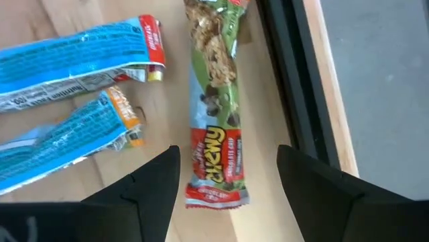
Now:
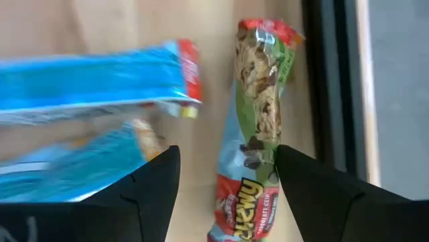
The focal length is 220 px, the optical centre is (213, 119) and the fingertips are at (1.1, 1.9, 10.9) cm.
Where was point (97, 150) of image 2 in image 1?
[78, 120]
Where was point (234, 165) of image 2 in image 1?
[199, 115]
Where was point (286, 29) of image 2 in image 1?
out of view
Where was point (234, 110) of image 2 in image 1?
[191, 66]
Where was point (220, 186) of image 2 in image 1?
[190, 138]
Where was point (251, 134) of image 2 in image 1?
[206, 82]
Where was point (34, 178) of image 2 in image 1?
[25, 151]
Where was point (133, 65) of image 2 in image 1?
[99, 39]
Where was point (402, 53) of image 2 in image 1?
out of view
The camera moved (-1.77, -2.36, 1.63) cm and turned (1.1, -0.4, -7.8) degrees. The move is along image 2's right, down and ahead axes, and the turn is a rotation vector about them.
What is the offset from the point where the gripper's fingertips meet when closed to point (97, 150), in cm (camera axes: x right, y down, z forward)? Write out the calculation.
In image 1: (78, 120)
Lens distortion: small
Without the rotation = (78, 120) rotated by (-1.1, 0.4, 7.8) degrees = (81, 106)
Disparity in y = 106 - 150 = -44 px
Pixels from centre = 106 - 119 = -13 px
Depth = (focal length * move down - pixels from centre * move ahead) / disparity = (220 * (-2.36) - (-13) * 1.63) / (-44) = (-519.2 - (-21.19)) / (-44) = -498.01 / (-44) = 11.3 cm
Right of the camera = (x - centre x) * depth / focal length = (97 - 213) * 11.3 / 220 = -6.0 cm
Down from the camera = (y - centre y) * depth / focal length = (150 - 119) * 11.3 / 220 = 1.6 cm
Offset = (right, down, depth) - fingertips = (-6.0, 1.6, 11.3) - (1.1, 1.9, 10.9) = (-7.1, -0.3, 0.4) cm
Between the fingers? no
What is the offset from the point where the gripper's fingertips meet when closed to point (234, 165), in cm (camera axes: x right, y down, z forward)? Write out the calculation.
In image 1: (199, 115)
Lens distortion: small
Without the rotation = (199, 115) rotated by (-1.1, 0.4, 7.8) degrees = (201, 117)
Disparity in y = 117 - 165 = -48 px
Pixels from centre = 117 - 119 = -2 px
Depth = (focal length * move down - pixels from centre * move ahead) / disparity = (220 * (-2.36) - (-2) * 1.63) / (-48) = (-519.2 - (-3.26)) / (-48) = -515.94 / (-48) = 10.7 cm
Right of the camera = (x - centre x) * depth / focal length = (234 - 213) * 10.7 / 220 = 1.0 cm
Down from the camera = (y - centre y) * depth / focal length = (165 - 119) * 10.7 / 220 = 2.2 cm
Offset = (right, down, depth) - fingertips = (1.0, 2.2, 10.7) - (1.1, 1.9, 10.9) = (-0.1, 0.3, -0.2) cm
Between the fingers? yes
